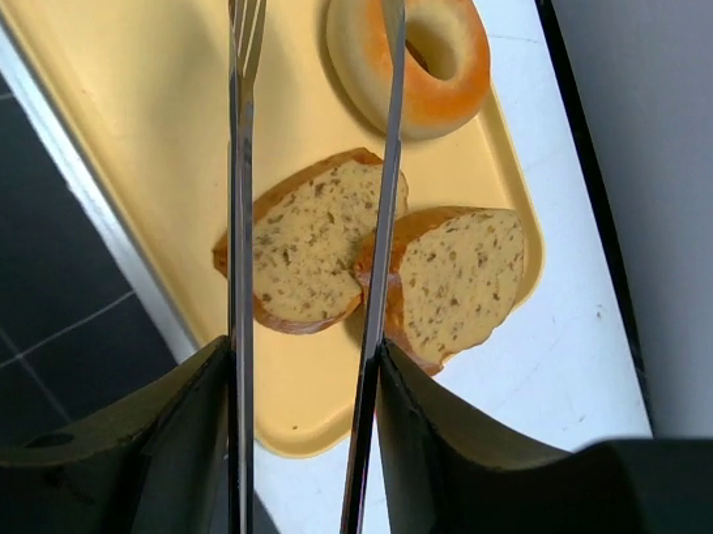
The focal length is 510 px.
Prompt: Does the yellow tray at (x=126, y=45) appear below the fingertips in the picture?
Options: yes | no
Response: no

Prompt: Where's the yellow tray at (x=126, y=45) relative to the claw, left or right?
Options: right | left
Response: left

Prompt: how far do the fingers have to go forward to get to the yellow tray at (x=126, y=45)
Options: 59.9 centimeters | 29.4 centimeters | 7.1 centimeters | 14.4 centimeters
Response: 14.4 centimeters

